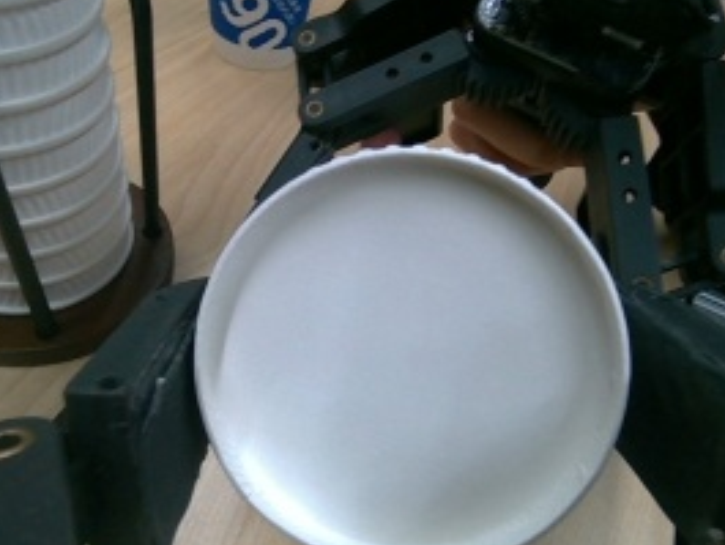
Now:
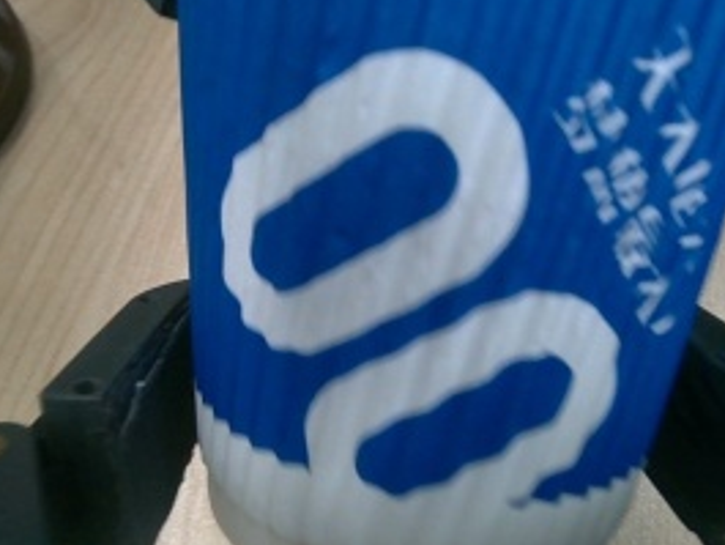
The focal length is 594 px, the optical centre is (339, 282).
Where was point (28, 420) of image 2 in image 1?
hidden
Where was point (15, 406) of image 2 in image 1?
hidden
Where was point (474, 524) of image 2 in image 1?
out of view
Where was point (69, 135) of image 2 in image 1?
hidden
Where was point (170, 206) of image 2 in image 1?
hidden
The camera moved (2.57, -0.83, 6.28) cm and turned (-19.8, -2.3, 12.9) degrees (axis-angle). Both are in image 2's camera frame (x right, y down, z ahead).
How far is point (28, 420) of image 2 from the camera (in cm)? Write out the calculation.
Match in image 1: hidden, so can't triangulate
Estimated depth ≈ 14.8 cm
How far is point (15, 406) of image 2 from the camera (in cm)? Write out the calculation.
Match in image 1: hidden, so can't triangulate
Estimated depth ≈ 14.9 cm
